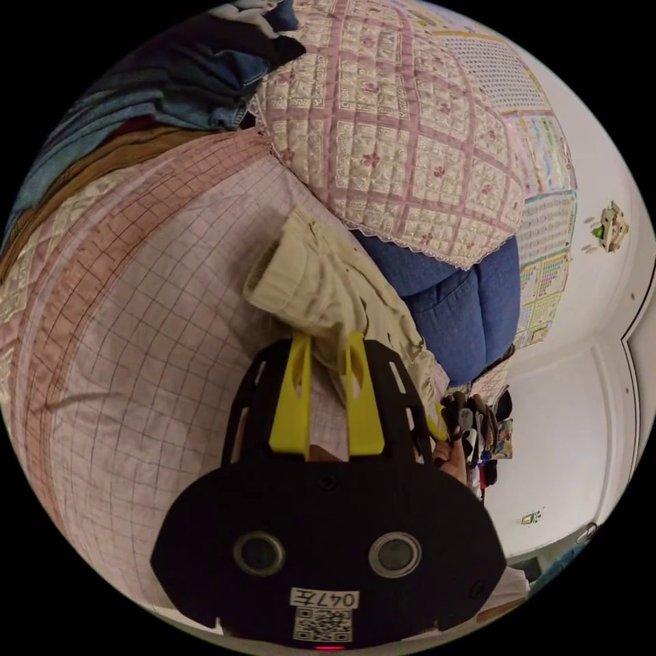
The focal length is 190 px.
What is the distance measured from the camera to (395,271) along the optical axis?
813 millimetres

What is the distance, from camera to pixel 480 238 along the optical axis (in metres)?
0.654

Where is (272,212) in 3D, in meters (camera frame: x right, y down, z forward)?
(-0.140, -0.289, 0.386)

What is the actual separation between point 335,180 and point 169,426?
2.333 feet

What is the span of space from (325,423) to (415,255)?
71.0cm

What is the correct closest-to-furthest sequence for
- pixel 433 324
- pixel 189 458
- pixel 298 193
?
pixel 189 458
pixel 298 193
pixel 433 324

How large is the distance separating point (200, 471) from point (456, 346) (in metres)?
1.514

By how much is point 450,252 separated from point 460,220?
14.9 cm

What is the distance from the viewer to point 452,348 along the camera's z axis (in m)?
1.235

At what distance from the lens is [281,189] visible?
0.428 meters

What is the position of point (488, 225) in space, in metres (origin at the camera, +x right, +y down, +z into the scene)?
(0.707, -0.492, 0.606)

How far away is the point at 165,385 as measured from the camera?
0.175 metres

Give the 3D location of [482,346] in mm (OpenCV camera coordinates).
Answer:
(1332, 95, 1389)

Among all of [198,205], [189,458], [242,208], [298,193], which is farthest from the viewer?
[298,193]

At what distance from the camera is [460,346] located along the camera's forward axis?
124.4 centimetres

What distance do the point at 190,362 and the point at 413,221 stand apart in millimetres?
749

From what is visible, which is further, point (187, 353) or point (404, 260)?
point (404, 260)

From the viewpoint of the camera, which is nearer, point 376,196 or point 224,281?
point 224,281

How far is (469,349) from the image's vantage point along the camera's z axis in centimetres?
131.1

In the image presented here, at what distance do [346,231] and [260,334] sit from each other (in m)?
0.529

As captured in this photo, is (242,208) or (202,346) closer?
(202,346)

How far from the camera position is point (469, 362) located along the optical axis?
57.82 inches

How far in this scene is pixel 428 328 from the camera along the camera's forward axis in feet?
3.567
